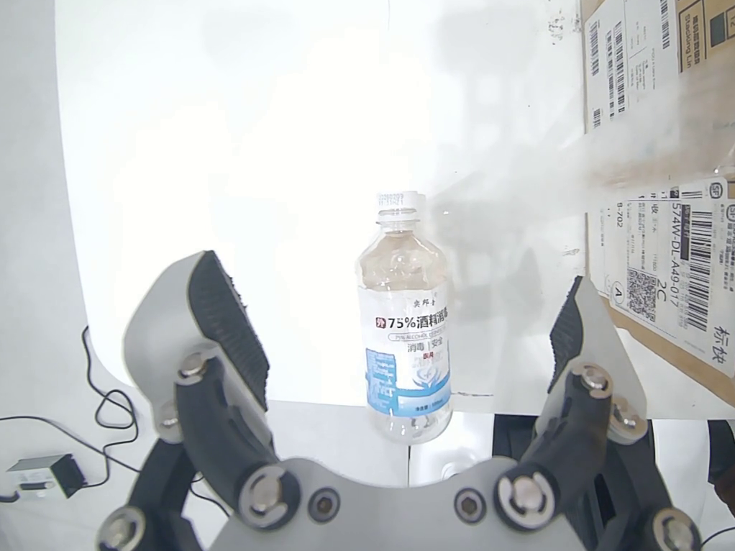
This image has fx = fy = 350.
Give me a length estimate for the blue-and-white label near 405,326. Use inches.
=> I'd guess 3.5 inches.
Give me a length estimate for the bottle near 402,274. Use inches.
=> I'd guess 7.0 inches.
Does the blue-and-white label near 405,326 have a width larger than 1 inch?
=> yes
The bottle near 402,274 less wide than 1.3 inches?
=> no
